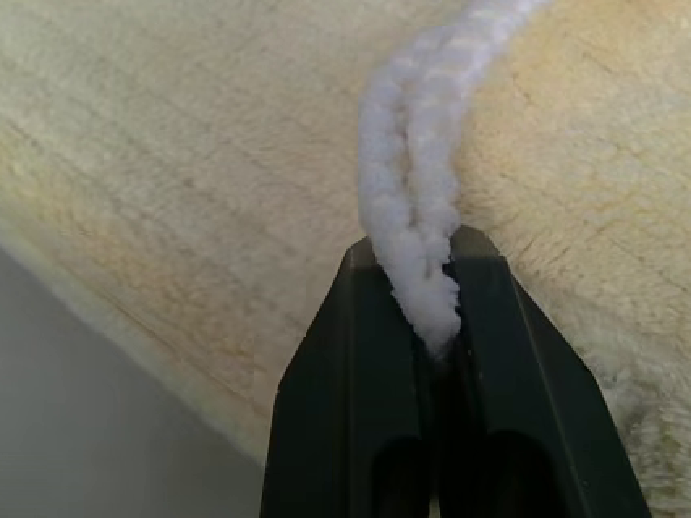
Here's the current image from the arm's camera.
pixel 296,428 depth (from camera):
2.4 inches
nearer of pixel 94,208 and pixel 656,407:
Pixel 656,407
sensor-to-pixel 133,327 distance:
4.0 inches
